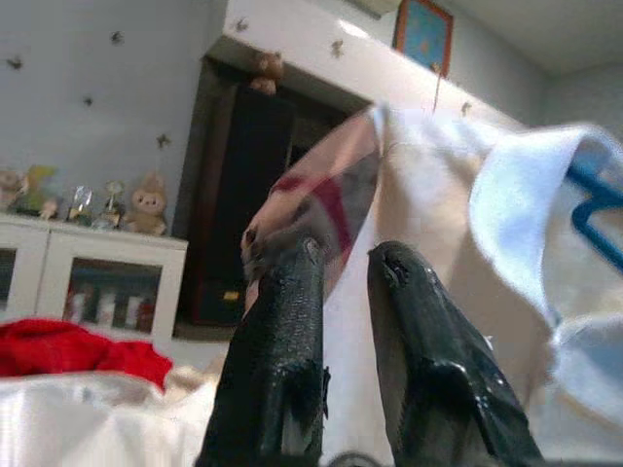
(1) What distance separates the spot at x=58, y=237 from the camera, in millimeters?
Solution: 1024 millimeters
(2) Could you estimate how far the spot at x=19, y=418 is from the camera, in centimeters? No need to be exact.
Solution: 29 centimeters
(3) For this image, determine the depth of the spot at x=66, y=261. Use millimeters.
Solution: 1037 millimeters
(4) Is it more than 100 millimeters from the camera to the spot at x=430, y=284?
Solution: nope
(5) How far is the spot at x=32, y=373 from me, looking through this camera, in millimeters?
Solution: 461 millimeters
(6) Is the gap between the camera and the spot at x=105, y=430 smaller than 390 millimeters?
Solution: yep
